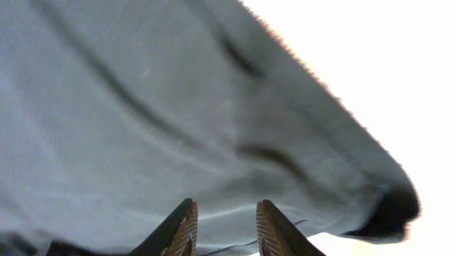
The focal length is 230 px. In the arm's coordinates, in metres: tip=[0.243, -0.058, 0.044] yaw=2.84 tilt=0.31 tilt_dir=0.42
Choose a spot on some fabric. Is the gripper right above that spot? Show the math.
Fabric: at (165, 110)
Going straight down, the gripper lands at: (246, 136)
Offset right in the image: about -0.051 m
Offset up in the image: about 0.008 m
Image right, in the arm's axes = (cos(yaw), sin(yaw)) = (cos(2.84), sin(2.84)) = (-0.955, 0.297)
Image up, in the arm's axes = (-sin(yaw), cos(yaw)) = (-0.297, -0.955)
Move = offset right * image right + offset up * image up = -0.051 * (-0.955, 0.297) + 0.008 * (-0.297, -0.955) = (0.046, -0.023) m
Target = tip + move = (0.243, -0.058) + (0.046, -0.023) = (0.289, -0.081) m
Distance to move = sqrt(0.046^2 + (-0.023)^2) = 0.051 m
Lined up (within 0.02 m)? 0.051 >= 0.02, so no
